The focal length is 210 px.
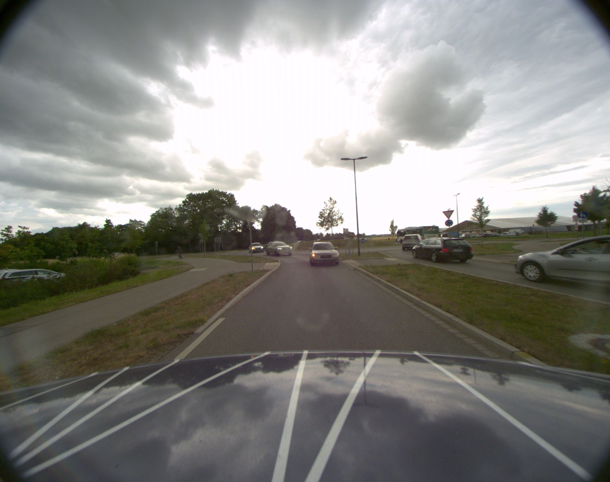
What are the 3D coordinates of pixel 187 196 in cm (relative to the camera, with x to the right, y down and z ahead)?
(-3124, -1228, 5623)

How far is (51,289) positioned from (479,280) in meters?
17.6

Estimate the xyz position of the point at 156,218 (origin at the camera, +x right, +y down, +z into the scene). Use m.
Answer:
(-45.04, -7.51, 64.60)

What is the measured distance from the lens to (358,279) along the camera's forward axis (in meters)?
9.00

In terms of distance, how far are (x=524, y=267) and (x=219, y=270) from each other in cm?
1420

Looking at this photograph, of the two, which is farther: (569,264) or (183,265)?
(183,265)

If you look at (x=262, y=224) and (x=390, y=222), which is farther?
(x=262, y=224)

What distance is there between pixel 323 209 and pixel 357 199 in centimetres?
2116

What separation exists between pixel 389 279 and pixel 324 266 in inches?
233

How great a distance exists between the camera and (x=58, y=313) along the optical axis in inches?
239

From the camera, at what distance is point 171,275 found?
39.7 ft

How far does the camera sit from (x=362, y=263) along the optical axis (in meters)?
14.2

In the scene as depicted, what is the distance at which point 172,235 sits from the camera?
57.4 meters

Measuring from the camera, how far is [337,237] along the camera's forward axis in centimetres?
3772

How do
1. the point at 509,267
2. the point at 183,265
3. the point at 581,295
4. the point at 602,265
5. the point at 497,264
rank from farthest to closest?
the point at 183,265, the point at 497,264, the point at 509,267, the point at 581,295, the point at 602,265

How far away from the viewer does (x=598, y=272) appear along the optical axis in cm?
508

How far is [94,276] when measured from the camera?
38.7ft

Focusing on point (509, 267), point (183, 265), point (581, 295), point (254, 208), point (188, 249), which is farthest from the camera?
point (254, 208)

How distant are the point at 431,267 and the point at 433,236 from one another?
24.4m

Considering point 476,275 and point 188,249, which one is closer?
point 476,275

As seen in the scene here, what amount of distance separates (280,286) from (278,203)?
67.6 m

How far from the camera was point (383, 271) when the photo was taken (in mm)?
9837

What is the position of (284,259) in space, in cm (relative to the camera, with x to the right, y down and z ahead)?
(-201, 147, 1990)
